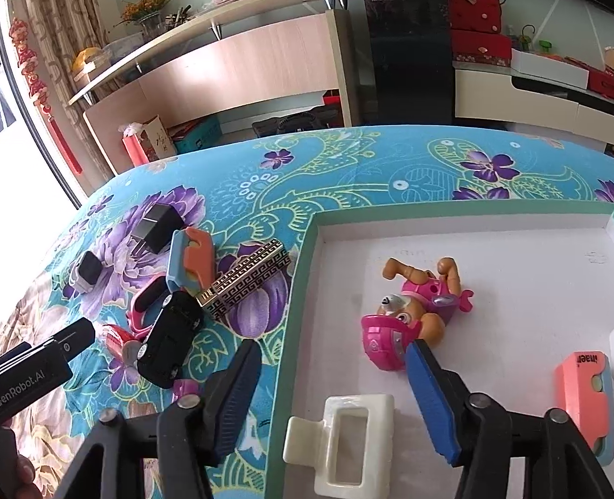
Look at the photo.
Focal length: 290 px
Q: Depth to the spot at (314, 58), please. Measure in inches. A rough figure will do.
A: Approx. 44 in.
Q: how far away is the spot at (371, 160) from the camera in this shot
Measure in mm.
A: Approx. 297 mm.
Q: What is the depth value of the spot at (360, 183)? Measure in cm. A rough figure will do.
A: Approx. 28 cm.
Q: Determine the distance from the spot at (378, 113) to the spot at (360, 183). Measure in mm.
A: Approx. 1018 mm.
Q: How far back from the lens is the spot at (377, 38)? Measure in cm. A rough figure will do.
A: Approx. 88 cm.
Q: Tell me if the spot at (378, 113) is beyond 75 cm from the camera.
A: Yes.
